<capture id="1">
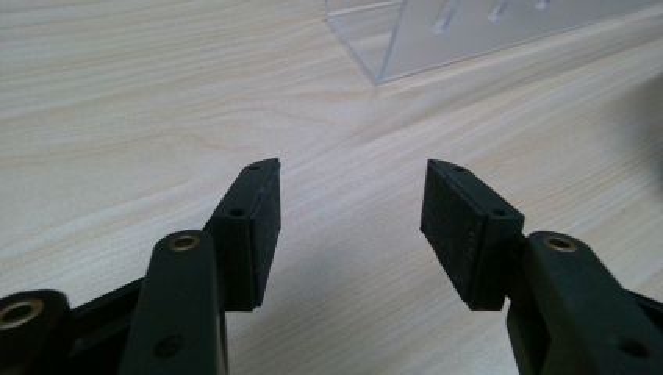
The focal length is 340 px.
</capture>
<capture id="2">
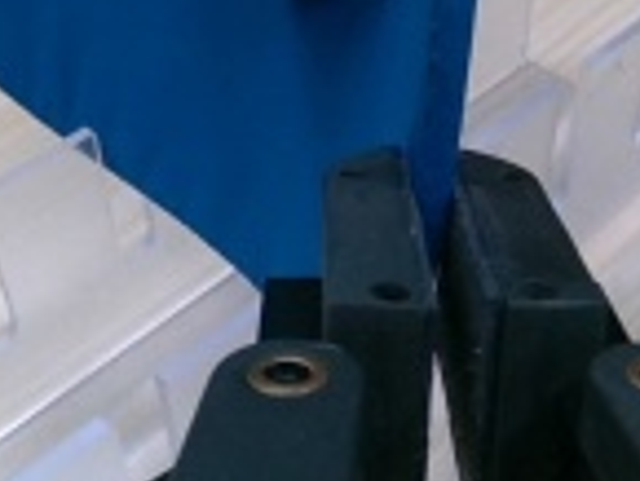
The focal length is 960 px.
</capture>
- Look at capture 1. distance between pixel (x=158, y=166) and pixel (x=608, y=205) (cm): 21
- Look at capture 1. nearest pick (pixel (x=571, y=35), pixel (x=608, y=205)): pixel (x=608, y=205)
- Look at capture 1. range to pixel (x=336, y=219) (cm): 14
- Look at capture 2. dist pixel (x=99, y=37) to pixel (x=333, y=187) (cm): 10
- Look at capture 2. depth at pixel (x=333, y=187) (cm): 11
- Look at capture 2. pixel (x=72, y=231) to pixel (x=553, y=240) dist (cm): 15
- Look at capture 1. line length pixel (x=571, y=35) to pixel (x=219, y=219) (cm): 28
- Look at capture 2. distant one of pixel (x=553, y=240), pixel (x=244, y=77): pixel (x=244, y=77)
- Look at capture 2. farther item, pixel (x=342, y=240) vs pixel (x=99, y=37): pixel (x=99, y=37)
